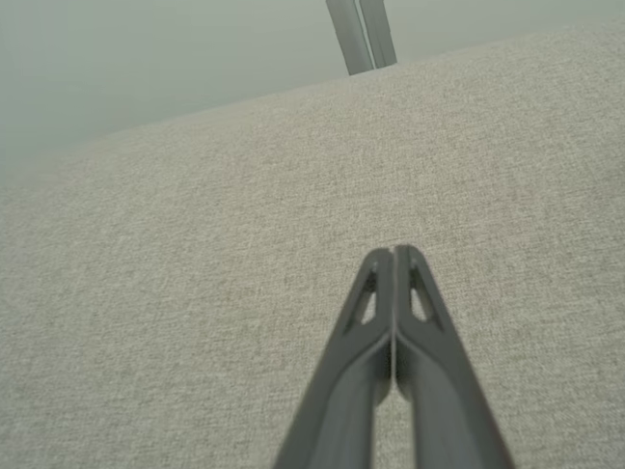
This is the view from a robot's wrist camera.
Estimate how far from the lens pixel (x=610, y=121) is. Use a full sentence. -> Along the camera's viewing axis, pixel (x=610, y=121) is 22.7 centimetres out.
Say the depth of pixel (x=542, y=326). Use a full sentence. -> Pixel (x=542, y=326) sits 16.2 centimetres from the camera.
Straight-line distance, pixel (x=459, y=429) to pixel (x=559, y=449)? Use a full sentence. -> The Euclidean distance from pixel (x=459, y=429) to pixel (x=559, y=449) measures 10.0 centimetres.
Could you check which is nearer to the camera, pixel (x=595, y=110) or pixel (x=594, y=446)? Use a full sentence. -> Out of pixel (x=595, y=110) and pixel (x=594, y=446), closest to the camera is pixel (x=594, y=446).
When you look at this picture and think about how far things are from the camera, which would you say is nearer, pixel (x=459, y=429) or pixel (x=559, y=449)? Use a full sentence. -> For pixel (x=459, y=429) versus pixel (x=559, y=449), closer to the camera is pixel (x=459, y=429).
